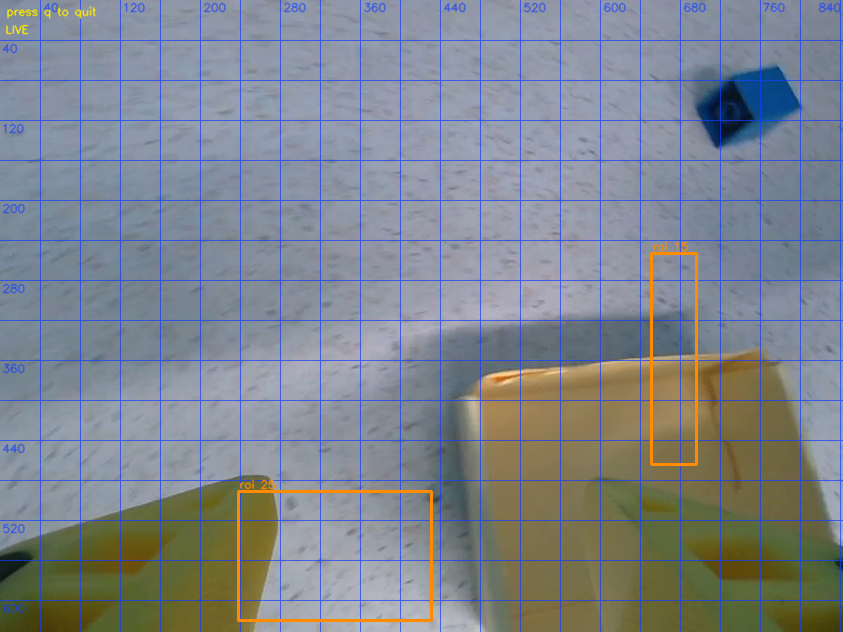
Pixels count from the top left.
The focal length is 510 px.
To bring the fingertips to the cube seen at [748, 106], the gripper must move 18.6 cm to the right, 4.7 cm up and 25.7 cm forward.
